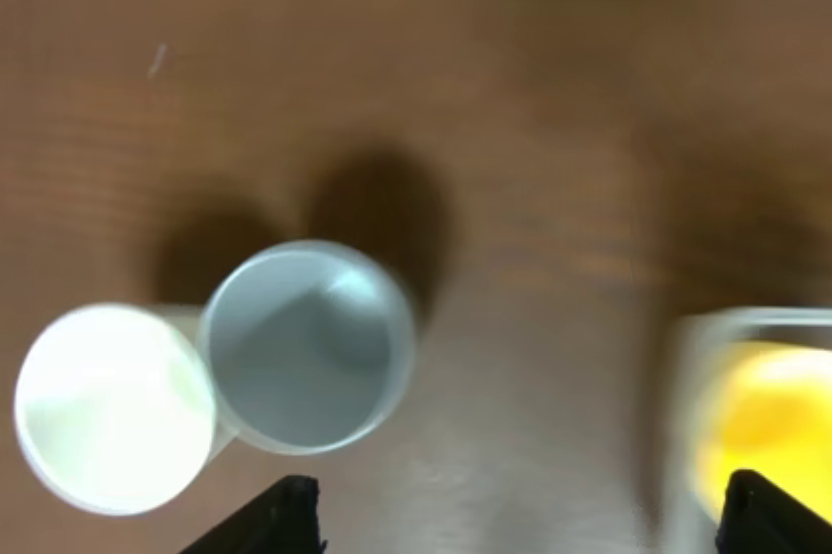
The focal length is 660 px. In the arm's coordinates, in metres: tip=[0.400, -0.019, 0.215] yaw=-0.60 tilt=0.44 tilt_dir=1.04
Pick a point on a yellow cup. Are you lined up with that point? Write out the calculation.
Yellow cup: at (816, 444)
Where the gripper would land: (519, 336)
Gap right in the picture ~ 0.121 m
Gap up in the picture ~ -0.036 m
Picture right, in the arm's axes = (cos(yaw), sin(yaw)) = (cos(-0.60), sin(-0.60)) = (0.825, -0.565)
Picture up, in the arm's axes = (-sin(yaw), cos(yaw)) = (0.565, 0.825)
Move = gap right * picture right + gap up * picture up = 0.121 * (0.825, -0.565) + (-0.036) * (0.565, 0.825) = (0.079, -0.098) m
Target = tip + move = (0.400, -0.019) + (0.079, -0.098) = (0.479, -0.117) m
Length of the move = sqrt(0.079**2 + (-0.098)**2) = 0.126 m
Lined up (within 0.02 m)? 0.126 >= 0.02, so no
